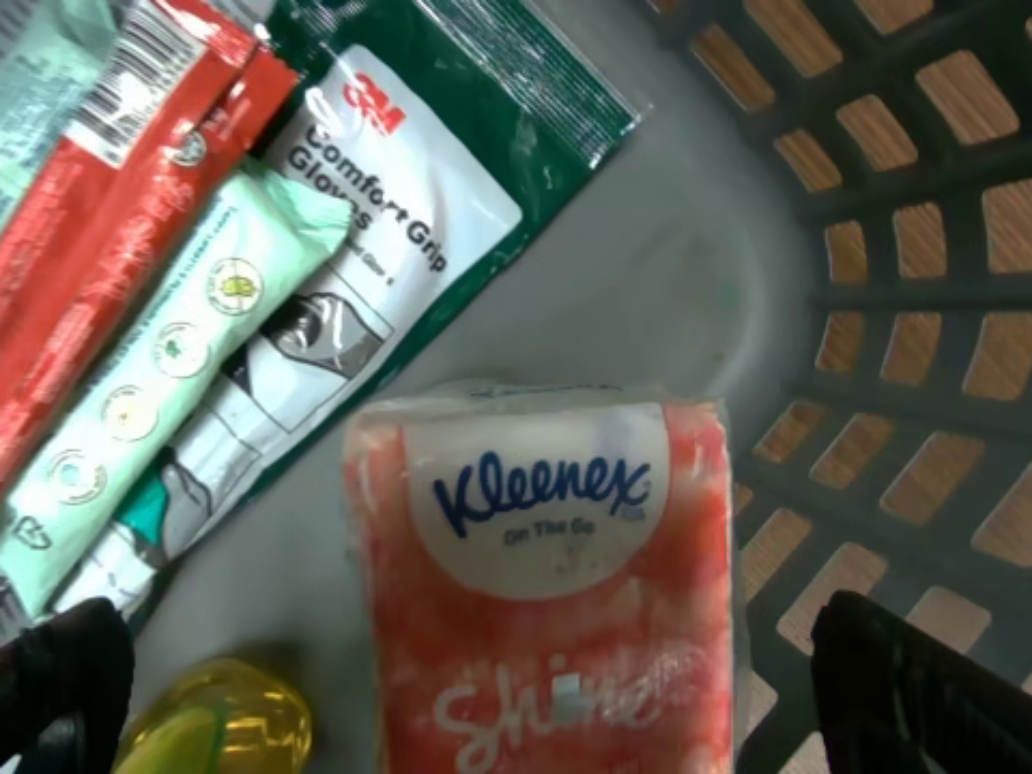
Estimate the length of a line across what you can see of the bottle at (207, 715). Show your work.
Actual size ~ 4.7 cm
Edges: (142, 715), (310, 715)
Size in pixels = 310 - 142 = 168 px
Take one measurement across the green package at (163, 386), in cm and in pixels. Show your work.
Actual size ~ 2.2 cm
Edges: (114, 346), (192, 410)
Size in pixels = sqrt((192 - 114)**2 + (410 - 346)**2) = 101 px
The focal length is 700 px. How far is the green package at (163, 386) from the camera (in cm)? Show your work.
Depth = focal length * actual size / size in pixels = 700 * 2.2 / 101 = 15.2 cm
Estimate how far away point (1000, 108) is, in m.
0.14
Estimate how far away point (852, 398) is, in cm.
18.0
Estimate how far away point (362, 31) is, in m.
0.17
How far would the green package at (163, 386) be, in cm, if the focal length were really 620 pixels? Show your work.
Depth = focal length * actual size / size in pixels = 620 * 2.2 / 101 = 13.5 cm
